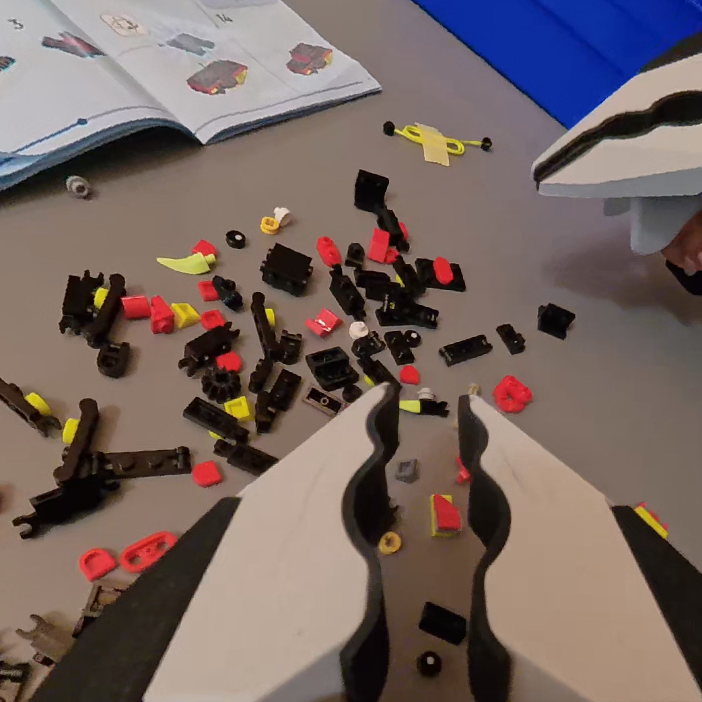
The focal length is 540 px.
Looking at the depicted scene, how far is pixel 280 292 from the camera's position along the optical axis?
0.812 feet

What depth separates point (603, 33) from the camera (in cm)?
37.6

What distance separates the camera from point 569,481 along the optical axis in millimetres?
93

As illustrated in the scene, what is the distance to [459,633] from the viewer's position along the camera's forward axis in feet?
0.550

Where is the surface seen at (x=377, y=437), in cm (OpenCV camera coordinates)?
(0.6, 1.9, 11.2)

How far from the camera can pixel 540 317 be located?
28.1cm

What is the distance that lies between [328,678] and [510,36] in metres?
0.456

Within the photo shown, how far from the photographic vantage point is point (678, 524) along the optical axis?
225 millimetres

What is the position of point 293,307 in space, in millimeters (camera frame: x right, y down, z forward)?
(-22, -15, 245)

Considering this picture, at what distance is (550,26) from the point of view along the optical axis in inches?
15.60

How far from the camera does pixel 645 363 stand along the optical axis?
28.9cm

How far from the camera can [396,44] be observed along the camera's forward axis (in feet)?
1.349

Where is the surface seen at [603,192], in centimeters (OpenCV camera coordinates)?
(10.1, -6.0, 21.7)
